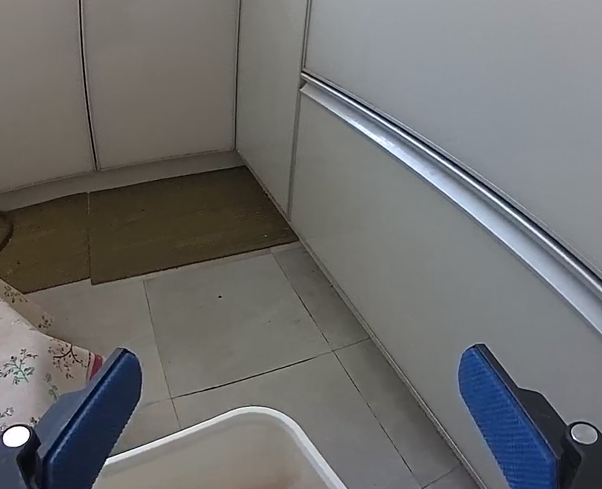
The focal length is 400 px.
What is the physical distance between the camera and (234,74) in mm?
981

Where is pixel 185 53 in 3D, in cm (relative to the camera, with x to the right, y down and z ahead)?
(-29.1, -48.2, 88.7)

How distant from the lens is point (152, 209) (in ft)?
3.236

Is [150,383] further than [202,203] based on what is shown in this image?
No

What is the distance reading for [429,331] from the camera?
48.0cm

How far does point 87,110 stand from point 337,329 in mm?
798

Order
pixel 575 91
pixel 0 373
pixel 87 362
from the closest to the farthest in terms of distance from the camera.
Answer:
pixel 575 91 < pixel 0 373 < pixel 87 362

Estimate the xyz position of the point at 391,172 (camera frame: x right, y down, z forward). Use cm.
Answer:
(11.6, -9.2, 49.5)

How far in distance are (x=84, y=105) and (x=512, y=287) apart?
3.220 ft

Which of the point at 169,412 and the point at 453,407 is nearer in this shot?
the point at 453,407

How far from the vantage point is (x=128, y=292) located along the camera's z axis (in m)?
0.756

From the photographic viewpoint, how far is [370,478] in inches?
19.81

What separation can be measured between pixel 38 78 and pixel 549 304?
106.7 cm

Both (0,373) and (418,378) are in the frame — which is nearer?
(0,373)

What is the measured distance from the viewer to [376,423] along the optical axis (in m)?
0.580

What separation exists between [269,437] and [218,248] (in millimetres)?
614

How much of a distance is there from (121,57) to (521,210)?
2.998 feet

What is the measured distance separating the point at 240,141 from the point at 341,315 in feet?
1.915

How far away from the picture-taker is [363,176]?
0.558m

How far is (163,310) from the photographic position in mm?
730

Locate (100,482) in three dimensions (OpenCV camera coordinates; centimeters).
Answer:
(-16.2, 19.2, 24.8)

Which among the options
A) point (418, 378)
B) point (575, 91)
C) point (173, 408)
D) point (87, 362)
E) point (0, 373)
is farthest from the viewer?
point (173, 408)

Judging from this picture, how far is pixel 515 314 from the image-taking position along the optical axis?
1.138ft
